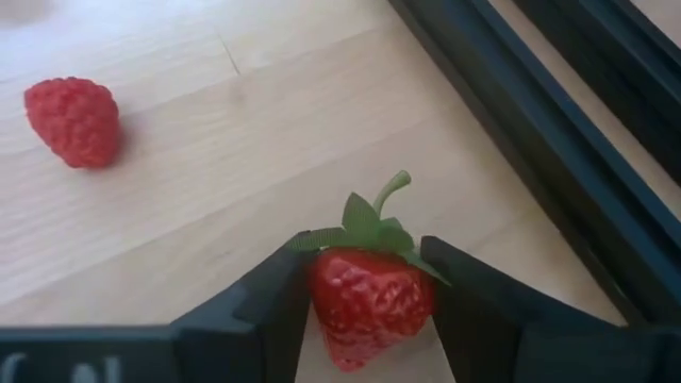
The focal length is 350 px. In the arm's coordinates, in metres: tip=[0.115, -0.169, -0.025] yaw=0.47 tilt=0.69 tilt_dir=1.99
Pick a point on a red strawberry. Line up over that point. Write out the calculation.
Red strawberry: pixel (371, 303)
Where the gripper would land: (375, 251)
Gap right in the picture ~ -0.004 m
Gap up in the picture ~ -0.017 m
Picture right, in the arm's axes = (cos(yaw), sin(yaw)) = (cos(0.47), sin(0.47)) = (0.892, 0.453)
Picture up, in the arm's axes = (-sin(yaw), cos(yaw)) = (-0.453, 0.892)
Move = gap right * picture right + gap up * picture up = -0.004 * (0.892, 0.453) + (-0.017) * (-0.453, 0.892) = (0.004, -0.017) m
Target = tip + move = (0.115, -0.169) + (0.004, -0.017) = (0.119, -0.186) m
Distance to move = sqrt(0.004**2 + (-0.017)**2) = 0.017 m
Lined up already (within 0.02 m)? 0.017 < 0.02, so yes
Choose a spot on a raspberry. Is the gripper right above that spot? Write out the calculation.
Raspberry: pixel (73, 119)
Where the gripper would land: (375, 251)
Gap right in the picture ~ -0.093 m
Gap up in the picture ~ 0.037 m
Picture right, in the arm's axes = (cos(yaw), sin(yaw)) = (cos(0.47), sin(0.47)) = (0.892, 0.453)
Picture up, in the arm's axes = (-sin(yaw), cos(yaw)) = (-0.453, 0.892)
Move = gap right * picture right + gap up * picture up = -0.093 * (0.892, 0.453) + 0.037 * (-0.453, 0.892) = (-0.100, -0.009) m
Target = tip + move = (0.115, -0.169) + (-0.100, -0.009) = (0.015, -0.178) m
Distance to move = sqrt((-0.100)**2 + (-0.009)**2) = 0.100 m
Lined up (within 0.02 m)? 0.100 >= 0.02, so no
